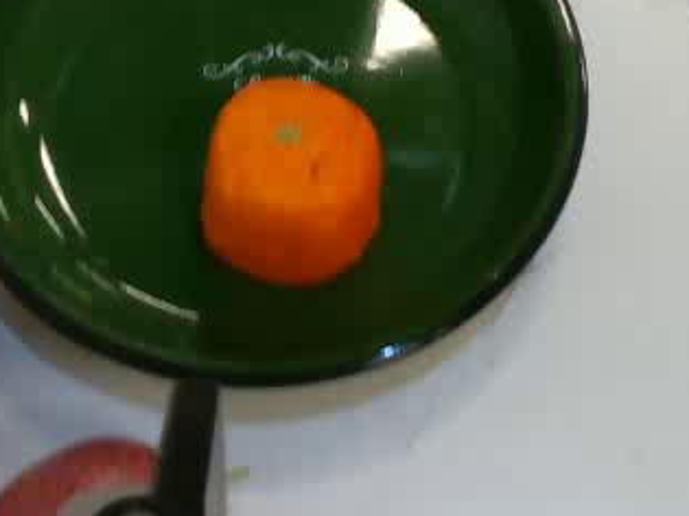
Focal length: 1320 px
Is the distance from the camera to the spot at x=241, y=442 smaller than the distance from the camera to the reddish fruit at x=66, y=486?
Answer:
nope
need distance the spot at x=200, y=42 to the reddish fruit at x=66, y=486
Roughly is fine. Reply in plain English.
Answer:
I get 0.19 m.
How far would I have to move to get from the green plate at x=71, y=97 to the spot at x=591, y=97 in a straight line? Roughly is fine. Reply in plain English.
Answer:
I'd say 0.19 m.
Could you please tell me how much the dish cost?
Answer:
Sorry, I can't tell its price.
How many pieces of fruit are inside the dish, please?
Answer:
There is one piece of fruit inside the dish.
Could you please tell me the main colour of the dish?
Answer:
Dark green
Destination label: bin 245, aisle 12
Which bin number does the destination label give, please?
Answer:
Bin 245
If I'm looking through this camera, how far away is the green plate at x=71, y=97? Roughly is fine. Reply in plain English.
Answer:
Roughly 0.48 m from the viewpoint.
